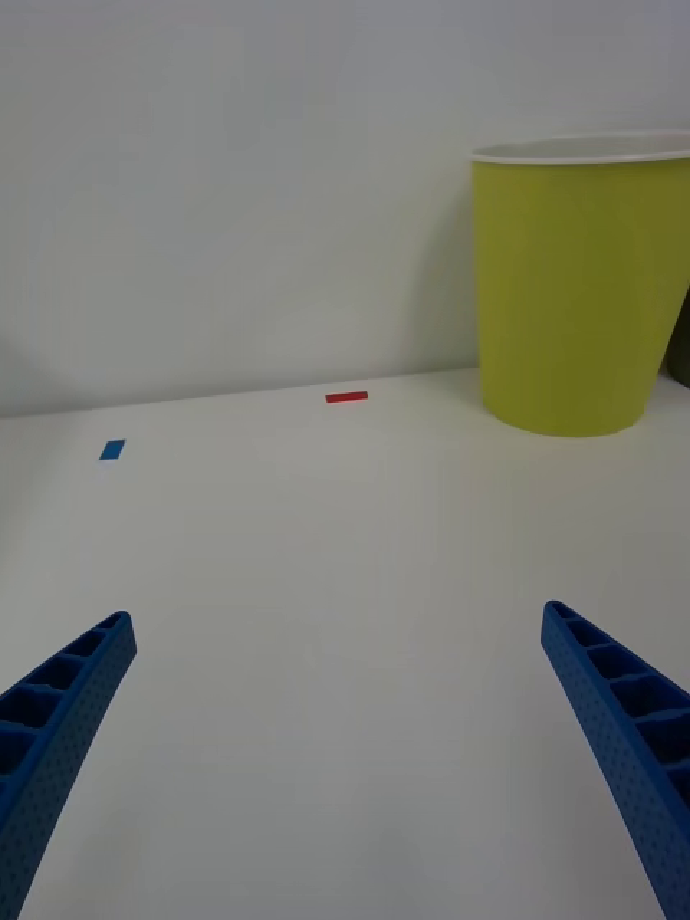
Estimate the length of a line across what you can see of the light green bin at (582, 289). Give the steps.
Real size ≈ 27.9 cm
Edge pixels: (580, 140), (580, 436)
Size in the image = 436 − 140 = 296 px
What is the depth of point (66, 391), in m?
0.646
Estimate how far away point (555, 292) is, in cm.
43.4
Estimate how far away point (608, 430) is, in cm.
50.6
